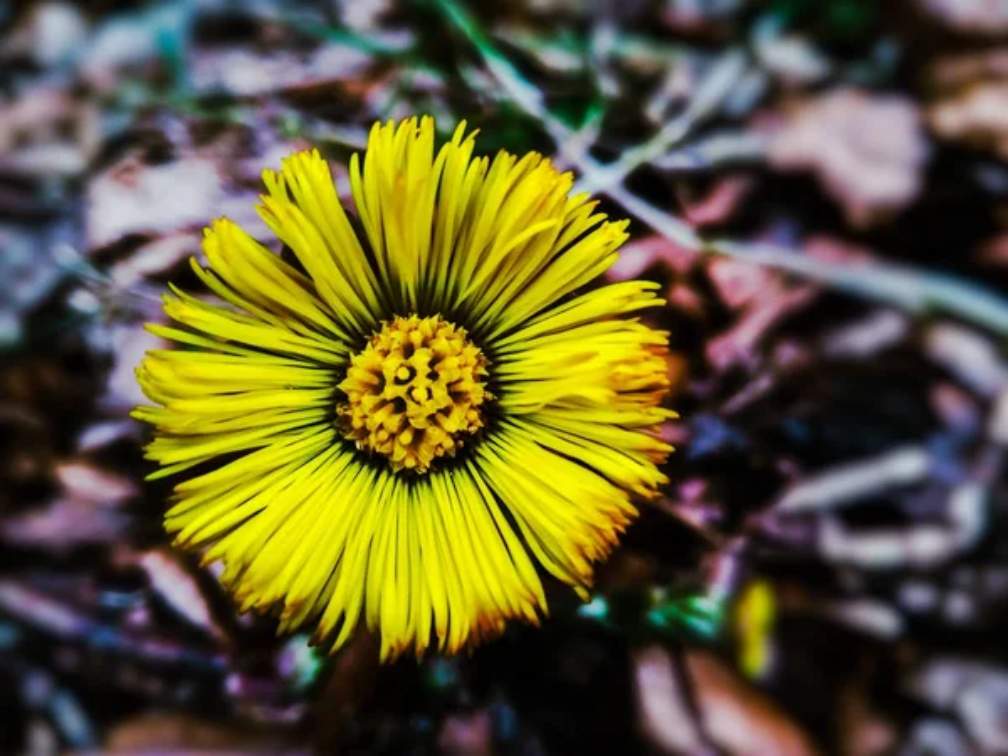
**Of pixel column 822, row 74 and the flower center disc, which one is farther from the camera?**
pixel column 822, row 74

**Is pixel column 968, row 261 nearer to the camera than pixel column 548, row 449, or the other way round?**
pixel column 548, row 449

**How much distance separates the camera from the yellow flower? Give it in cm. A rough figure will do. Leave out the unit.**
8

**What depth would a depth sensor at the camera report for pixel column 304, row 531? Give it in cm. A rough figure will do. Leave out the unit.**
8

